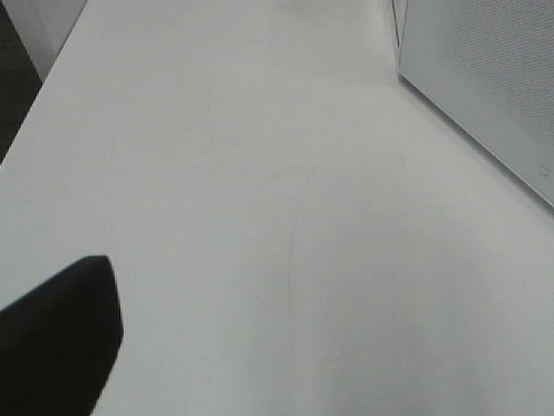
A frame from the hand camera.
How far left/right must the TCP travel to sit in line with the microwave at [542, 8]? Round it. -> Roughly 6 in to the right for the microwave at [542, 8].
on the wrist cam picture how far up or down is the microwave at [542, 8] from where the fingers aim
Round it. -> 1 in up in the wrist view.
How far should the end effector advance along its axis to be level with the microwave at [542, 8]? Round it. -> About 10 in.
